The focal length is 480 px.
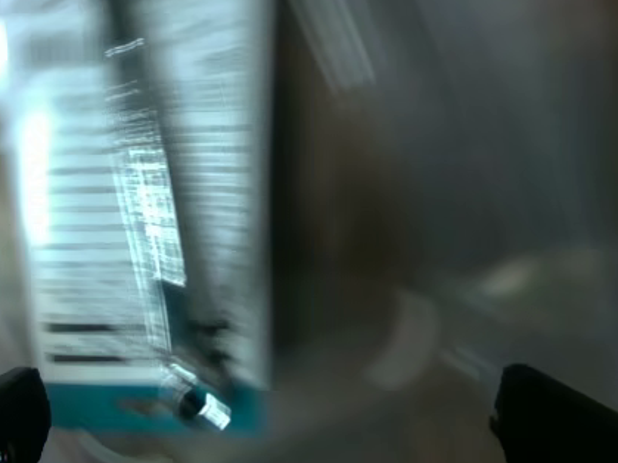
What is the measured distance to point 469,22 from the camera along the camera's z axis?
0.179 m

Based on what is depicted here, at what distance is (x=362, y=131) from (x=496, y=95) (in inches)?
2.05

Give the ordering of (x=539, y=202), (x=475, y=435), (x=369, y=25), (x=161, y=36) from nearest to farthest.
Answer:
(x=161, y=36) < (x=369, y=25) < (x=539, y=202) < (x=475, y=435)

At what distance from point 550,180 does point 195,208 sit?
13.8cm

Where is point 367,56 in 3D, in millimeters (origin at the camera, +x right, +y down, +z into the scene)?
(21, -64, 177)

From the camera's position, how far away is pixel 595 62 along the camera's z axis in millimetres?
187

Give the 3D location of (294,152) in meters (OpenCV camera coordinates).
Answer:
(-0.006, -0.030, 0.181)

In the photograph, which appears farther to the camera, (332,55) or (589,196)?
(589,196)

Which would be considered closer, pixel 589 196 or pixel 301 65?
pixel 301 65

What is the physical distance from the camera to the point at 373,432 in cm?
21.2

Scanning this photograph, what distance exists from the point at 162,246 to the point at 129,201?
18mm

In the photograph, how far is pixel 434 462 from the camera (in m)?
0.219

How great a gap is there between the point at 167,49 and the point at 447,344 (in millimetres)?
157

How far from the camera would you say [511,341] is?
0.687 feet

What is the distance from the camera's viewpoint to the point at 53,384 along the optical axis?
15.6 cm

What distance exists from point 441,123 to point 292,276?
8.2 cm

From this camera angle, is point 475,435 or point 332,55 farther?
point 475,435

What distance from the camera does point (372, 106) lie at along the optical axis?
0.594 feet

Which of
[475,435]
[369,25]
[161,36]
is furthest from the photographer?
[475,435]

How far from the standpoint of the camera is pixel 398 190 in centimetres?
18.9

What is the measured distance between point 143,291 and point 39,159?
0.171 feet

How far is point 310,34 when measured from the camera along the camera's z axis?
17.3 cm

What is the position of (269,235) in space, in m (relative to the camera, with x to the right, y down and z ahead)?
(-0.016, 0.001, 0.186)
